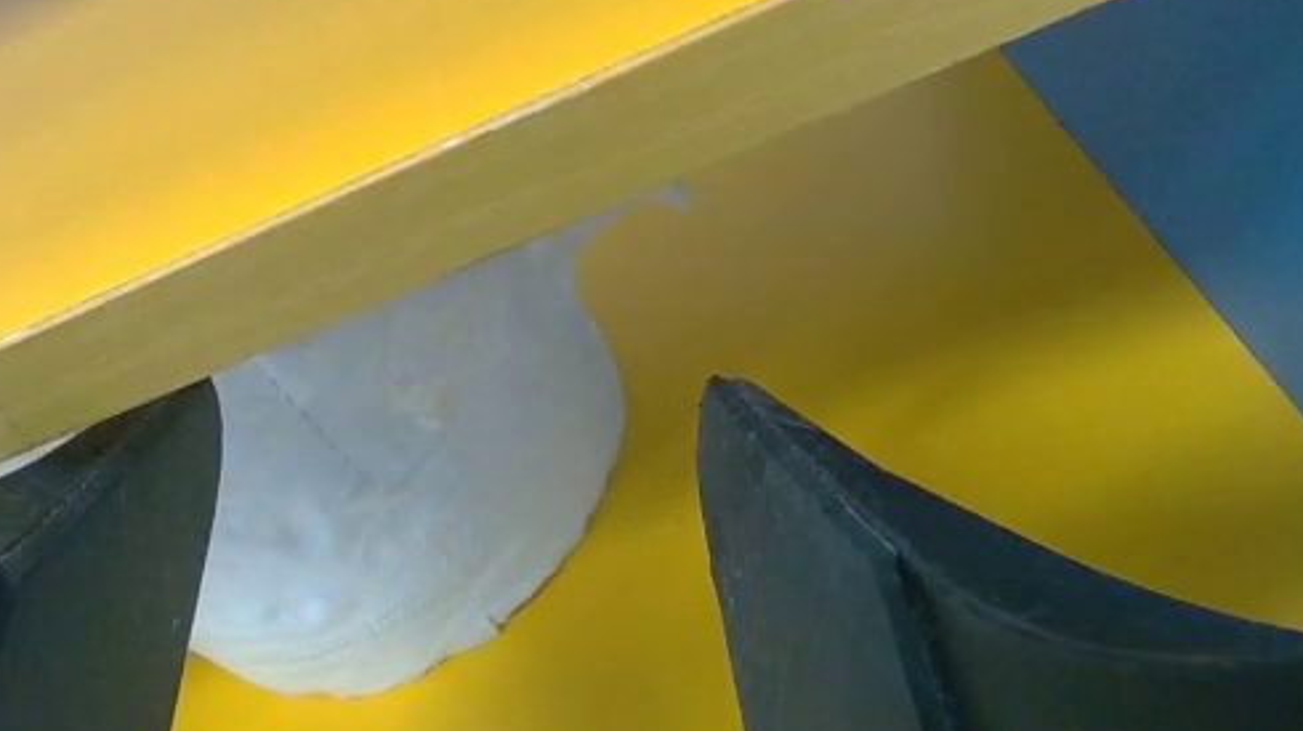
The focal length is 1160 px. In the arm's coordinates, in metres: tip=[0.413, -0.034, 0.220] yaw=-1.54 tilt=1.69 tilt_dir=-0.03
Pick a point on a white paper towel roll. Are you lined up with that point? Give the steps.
White paper towel roll: at (421, 429)
Where the gripper would land if it went straight down: (457, 397)
Offset right in the image: about -0.017 m
Offset up in the image: about 0.016 m (as if seen from straight overhead; perspective puts the point's pixel below the landing spot)
Image right, in the arm's axes = (cos(yaw), sin(yaw)) = (cos(-1.54), sin(-1.54)) = (0.031, -1.000)
Image up, in the arm's axes = (-sin(yaw), cos(yaw)) = (1.000, 0.031)
Move = offset right * image right + offset up * image up = -0.017 * (0.031, -1.000) + 0.016 * (1.000, 0.031) = (0.015, 0.017) m
Goal = tip + move = (0.413, -0.034) + (0.015, 0.017) = (0.428, -0.017) m
Distance to move = sqrt(0.015^2 + 0.017^2) = 0.023 m
Lined up (within 0.02 m)? 0.023 >= 0.02, so no
